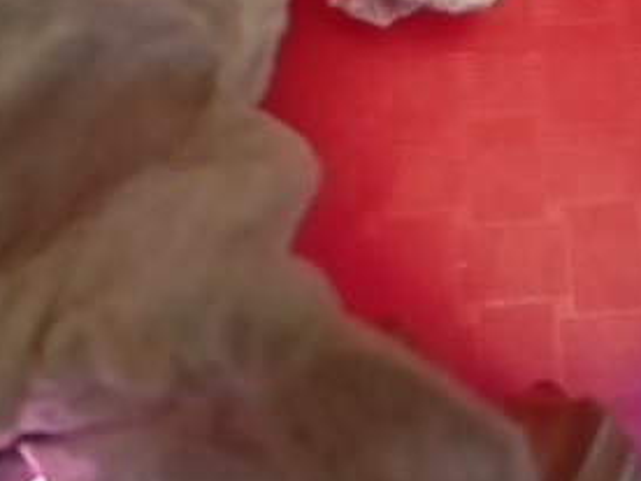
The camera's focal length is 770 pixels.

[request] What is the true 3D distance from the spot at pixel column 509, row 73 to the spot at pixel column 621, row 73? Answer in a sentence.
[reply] Taking depth into account, the spot at pixel column 509, row 73 and the spot at pixel column 621, row 73 are 0.014 metres apart.
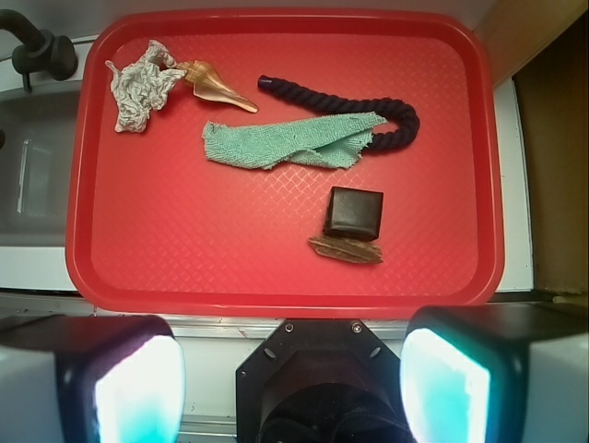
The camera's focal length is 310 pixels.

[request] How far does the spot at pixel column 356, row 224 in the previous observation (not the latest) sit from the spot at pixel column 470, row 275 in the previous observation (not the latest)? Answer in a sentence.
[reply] The vector from the spot at pixel column 470, row 275 in the previous observation (not the latest) to the spot at pixel column 356, row 224 in the previous observation (not the latest) has a length of 0.015 metres.
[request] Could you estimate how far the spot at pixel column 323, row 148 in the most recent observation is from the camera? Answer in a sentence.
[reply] The distance from the camera to the spot at pixel column 323, row 148 in the most recent observation is 0.304 metres.
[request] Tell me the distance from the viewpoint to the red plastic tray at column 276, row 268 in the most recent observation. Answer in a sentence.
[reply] From the lens, the red plastic tray at column 276, row 268 in the most recent observation is about 0.303 metres away.
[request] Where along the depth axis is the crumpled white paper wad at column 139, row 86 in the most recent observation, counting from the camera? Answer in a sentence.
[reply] Looking through the camera, the crumpled white paper wad at column 139, row 86 in the most recent observation is about 0.307 metres away.
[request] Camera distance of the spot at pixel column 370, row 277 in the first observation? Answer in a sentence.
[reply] The range from the camera to the spot at pixel column 370, row 277 in the first observation is 0.092 metres.
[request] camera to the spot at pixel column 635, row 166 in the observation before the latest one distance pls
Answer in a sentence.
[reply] The spot at pixel column 635, row 166 in the observation before the latest one lies at roughly 0.091 metres from the camera.
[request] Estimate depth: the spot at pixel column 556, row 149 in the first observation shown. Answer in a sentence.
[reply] The spot at pixel column 556, row 149 in the first observation shown sits 0.092 metres from the camera.
